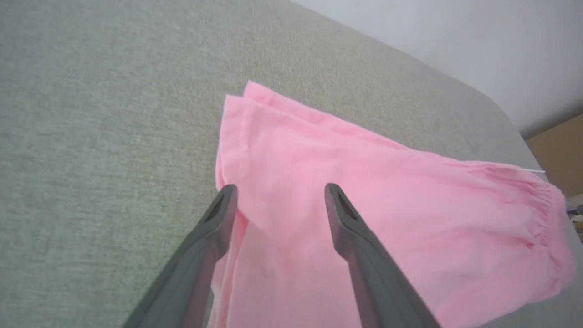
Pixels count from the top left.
Q1. I'm trying to tell which is farther from the camera, pixel (280, 188) or pixel (265, 48).
A1. pixel (265, 48)

Q2. I'm trying to tell which is farther from the camera, pixel (491, 91) or pixel (533, 260).
A2. pixel (491, 91)

Q3. I'm trying to tell which is farther from the camera, pixel (313, 118) or pixel (296, 203).
A3. pixel (313, 118)

Q4. Need depth of pixel (244, 179) from the camera. [inches] Digits only.
A4. 5.4

Q5. Pixel (296, 203) to pixel (533, 260), how far, in inches? Digits only.
A5. 10.3

Q6. Estimate the real-world distance between pixel (313, 118) and pixel (491, 91). [inches] Digits only.
A6. 32.0

Q7. Checking: how far is pixel (244, 179) from pixel (280, 188), in inches? Digits only.
A7. 0.9

